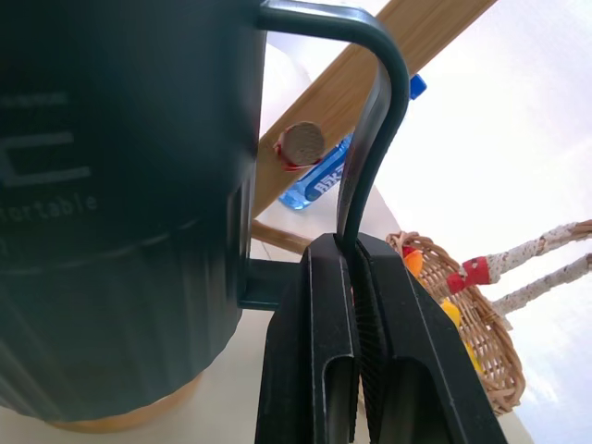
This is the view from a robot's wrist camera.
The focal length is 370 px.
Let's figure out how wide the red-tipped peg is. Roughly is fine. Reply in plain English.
Roughly 2 cm.
